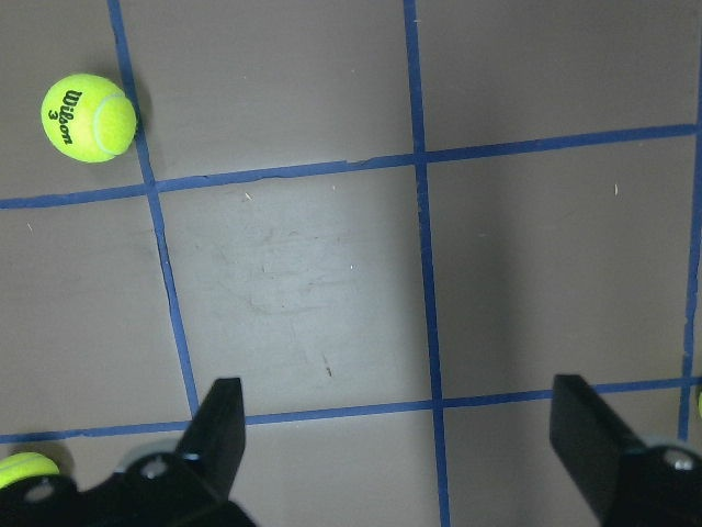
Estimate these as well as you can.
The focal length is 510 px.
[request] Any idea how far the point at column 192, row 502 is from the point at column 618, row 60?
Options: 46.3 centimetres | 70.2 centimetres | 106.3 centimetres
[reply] 46.3 centimetres
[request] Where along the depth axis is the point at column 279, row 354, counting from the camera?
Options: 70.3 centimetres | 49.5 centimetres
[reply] 49.5 centimetres
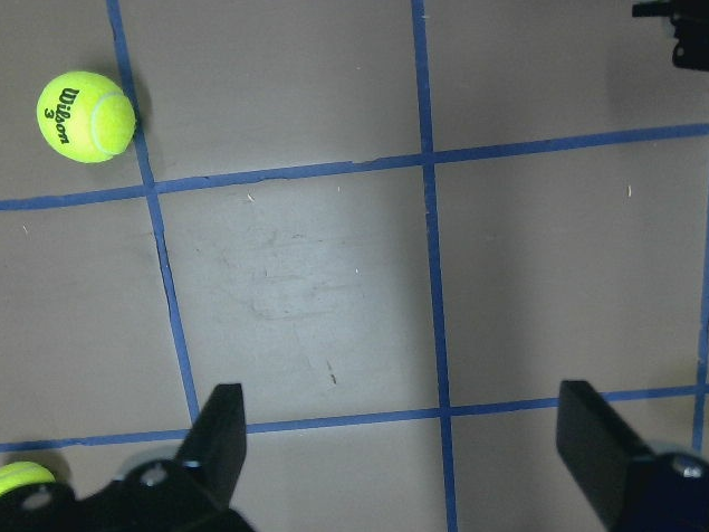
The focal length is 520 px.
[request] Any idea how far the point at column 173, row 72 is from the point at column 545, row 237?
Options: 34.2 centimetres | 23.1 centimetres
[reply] 34.2 centimetres
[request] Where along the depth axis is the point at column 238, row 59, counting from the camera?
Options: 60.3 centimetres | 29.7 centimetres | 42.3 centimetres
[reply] 42.3 centimetres
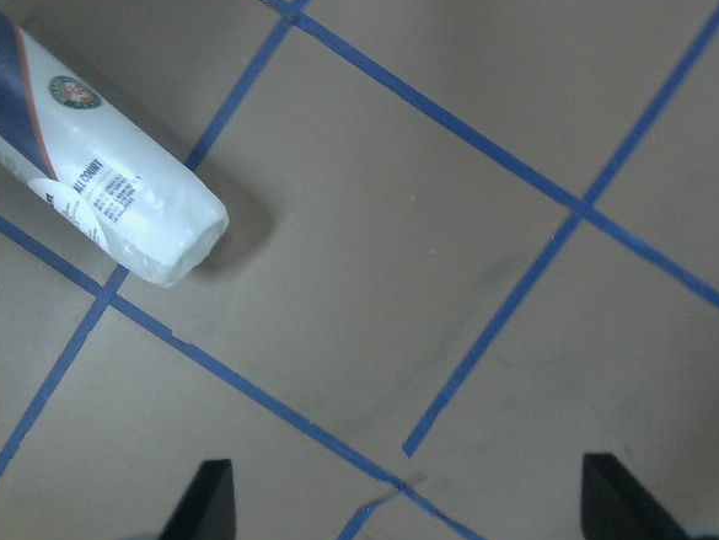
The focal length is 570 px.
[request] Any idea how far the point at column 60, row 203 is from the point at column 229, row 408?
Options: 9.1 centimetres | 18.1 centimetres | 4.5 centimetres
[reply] 18.1 centimetres
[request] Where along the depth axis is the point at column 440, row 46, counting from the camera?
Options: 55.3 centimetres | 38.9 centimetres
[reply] 38.9 centimetres
